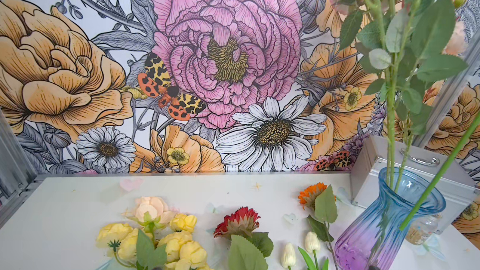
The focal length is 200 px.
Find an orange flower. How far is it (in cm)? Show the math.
Pixel: (308, 196)
Edges: (303, 207), (317, 183)
Apparent size = √((317 − 303)² + (207 − 183)²) = 28 px
Physical size ≈ 7.2 cm
Distance from the camera = focal length × physical size ÷ apparent size = 200 × 7.2 ÷ 28 = 51.4 cm
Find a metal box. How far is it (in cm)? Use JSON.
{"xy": [458, 188], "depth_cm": 50.3}
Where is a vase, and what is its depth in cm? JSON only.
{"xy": [368, 245], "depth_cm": 38.5}
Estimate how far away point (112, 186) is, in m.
0.497
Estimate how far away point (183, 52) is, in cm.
43.4
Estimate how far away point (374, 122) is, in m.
0.682
